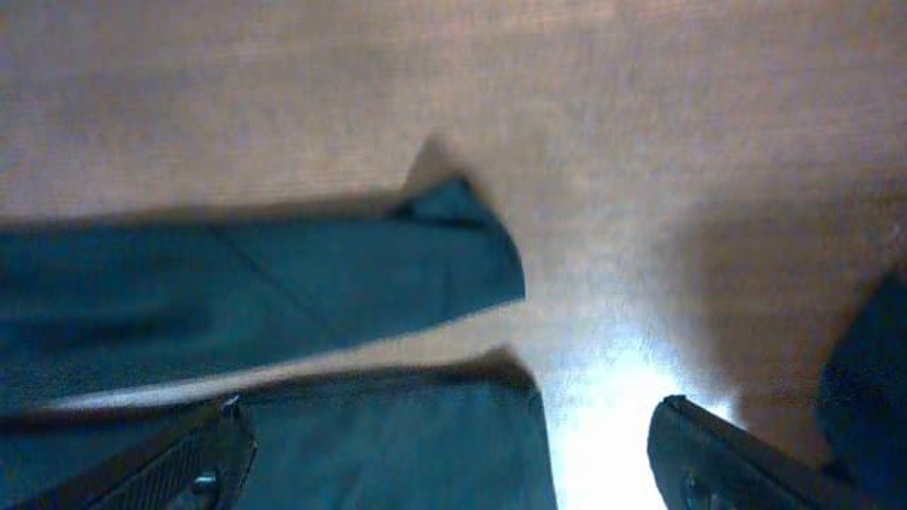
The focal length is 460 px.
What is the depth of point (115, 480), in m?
0.059
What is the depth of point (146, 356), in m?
0.248
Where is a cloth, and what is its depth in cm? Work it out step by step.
Pixel: (143, 303)
Edges: (239, 222), (265, 363)
Size in the image = sqrt((265 - 239)^2 + (363 - 222)^2) = 143 px
True size: about 7.6 cm
Depth = focal length * true size / size in the image = 460 * 7.6 / 143 = 24.4 cm
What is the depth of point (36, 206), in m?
0.249
